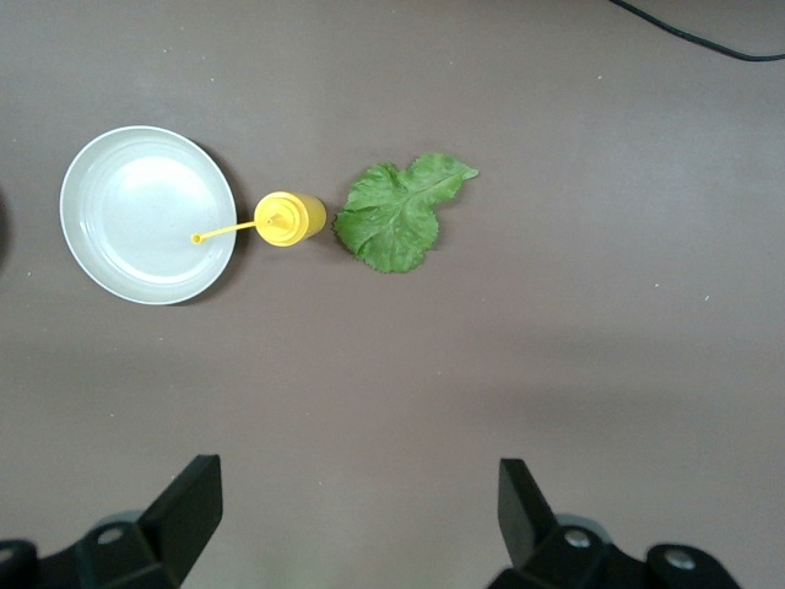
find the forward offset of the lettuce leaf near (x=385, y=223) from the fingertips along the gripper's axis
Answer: The lettuce leaf near (x=385, y=223): 39.4 cm.
